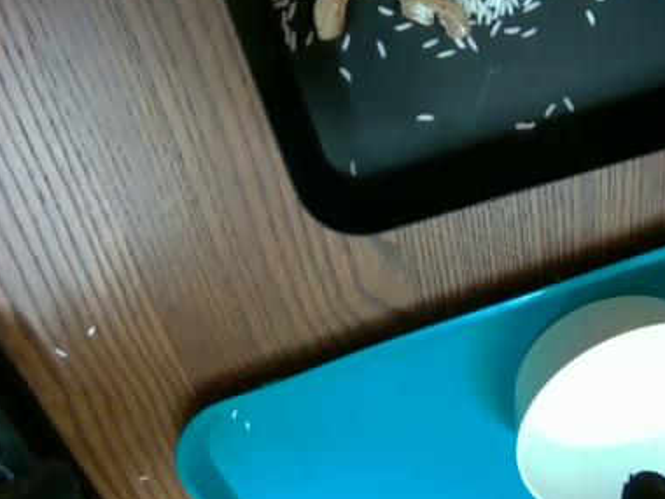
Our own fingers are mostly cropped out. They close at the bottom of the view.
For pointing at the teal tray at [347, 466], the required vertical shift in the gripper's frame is down.
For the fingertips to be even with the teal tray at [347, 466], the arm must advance 17.8 cm.
